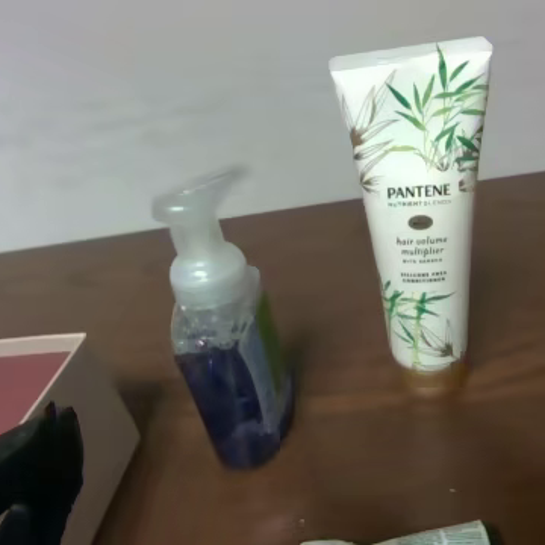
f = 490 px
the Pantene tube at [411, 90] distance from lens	227 mm
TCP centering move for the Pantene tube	Right 39 mm, up 53 mm
